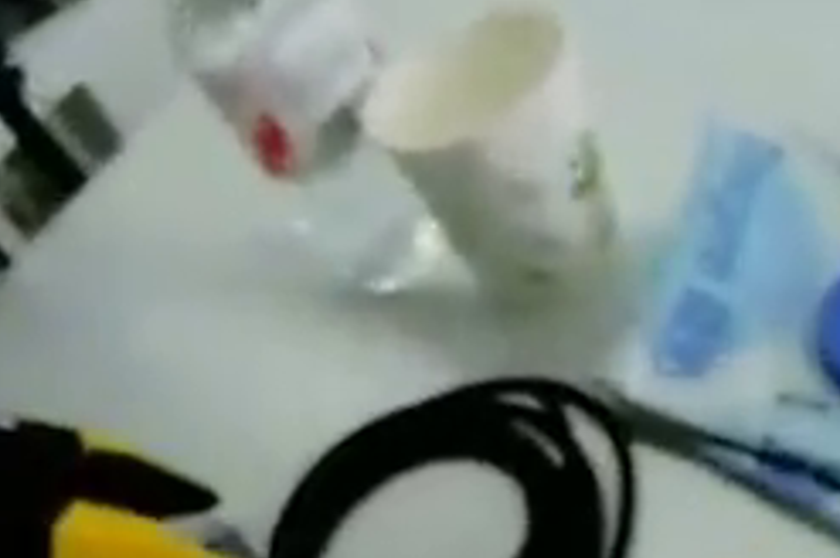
Query: How wide does the cup seen at (539, 182) measure?
Result: 2.0 inches
Query: what is distance of the cup seen at (539, 182) to the camera
Result: 7.8 inches
Query: How far does the cup seen at (539, 182) extend at its longest?
Result: 3.4 inches
